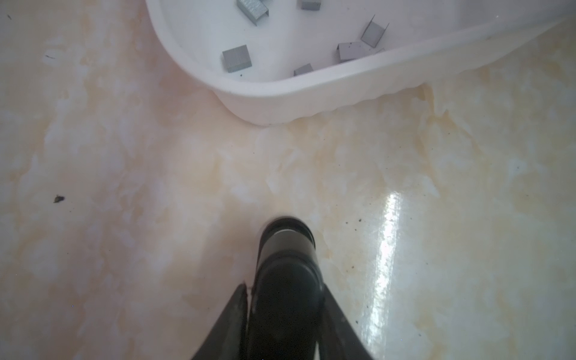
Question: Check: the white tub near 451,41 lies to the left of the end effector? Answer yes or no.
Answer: No.

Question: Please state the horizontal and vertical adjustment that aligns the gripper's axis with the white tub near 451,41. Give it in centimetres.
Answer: Right by 7.3 centimetres, up by 9.8 centimetres.

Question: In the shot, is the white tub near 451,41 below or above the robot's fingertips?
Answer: Above.

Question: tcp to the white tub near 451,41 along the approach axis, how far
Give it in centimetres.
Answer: About 3.8 centimetres.

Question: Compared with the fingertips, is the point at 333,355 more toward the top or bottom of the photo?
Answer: Bottom.

